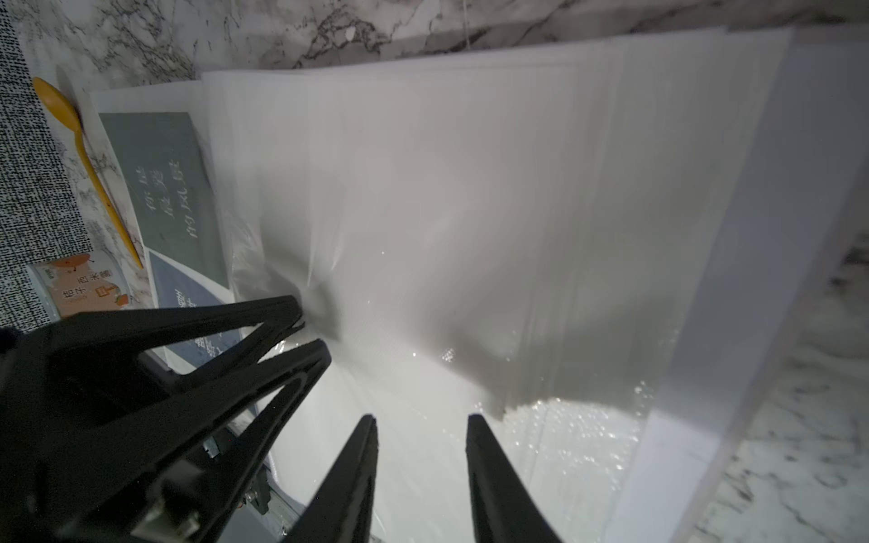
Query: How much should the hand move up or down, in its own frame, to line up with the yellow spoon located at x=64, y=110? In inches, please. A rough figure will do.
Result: It's 3 in up in the gripper's frame.
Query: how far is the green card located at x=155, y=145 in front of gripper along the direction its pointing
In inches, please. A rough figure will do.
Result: Roughly 6 in.
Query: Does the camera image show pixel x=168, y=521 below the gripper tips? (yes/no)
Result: Yes.
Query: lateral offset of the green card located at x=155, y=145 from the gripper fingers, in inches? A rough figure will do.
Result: It comes to 7 in left.
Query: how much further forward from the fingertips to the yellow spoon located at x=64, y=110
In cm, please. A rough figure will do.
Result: Approximately 25 cm.
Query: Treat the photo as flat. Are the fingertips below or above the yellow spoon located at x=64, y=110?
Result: In the photo, the fingertips are below the yellow spoon located at x=64, y=110.
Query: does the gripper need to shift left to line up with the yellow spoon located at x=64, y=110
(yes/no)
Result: Yes
